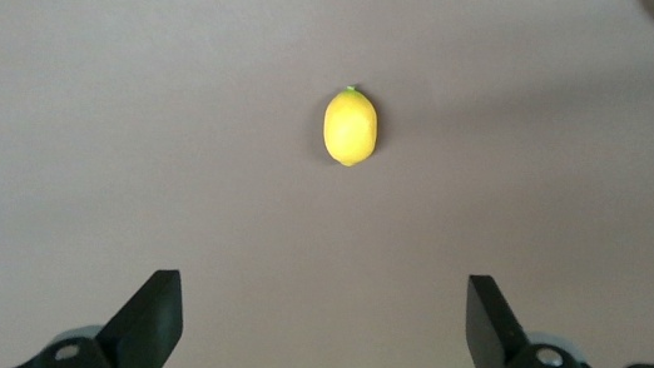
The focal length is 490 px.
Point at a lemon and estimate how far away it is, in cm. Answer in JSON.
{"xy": [350, 117], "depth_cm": 54.1}
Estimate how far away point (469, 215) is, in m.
0.622
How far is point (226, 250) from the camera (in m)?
0.636
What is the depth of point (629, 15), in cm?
57.0
